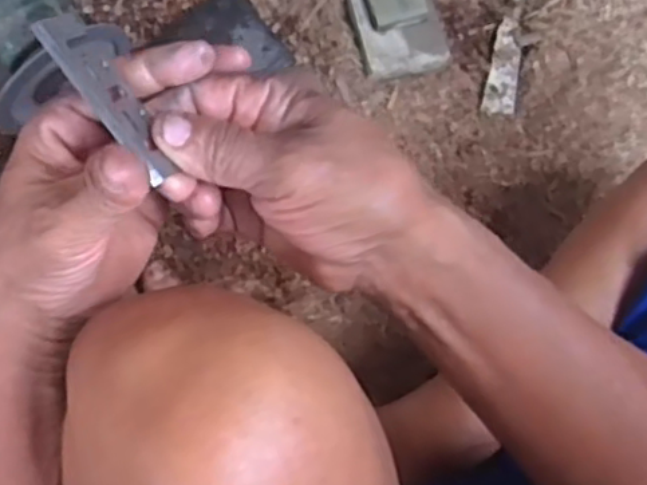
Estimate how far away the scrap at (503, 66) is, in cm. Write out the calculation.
Opposite edges: (510, 17), (496, 115)
Physical span ≈ 9.7 cm
Span in pixels = sqrt((510 - 496)^2 + (115 - 17)^2) = 99 px
Focal length ≈ 810 px
Distance from the camera = focal length * physical span / span in pixels = 810 * 9.7 / 99 = 79.4 cm
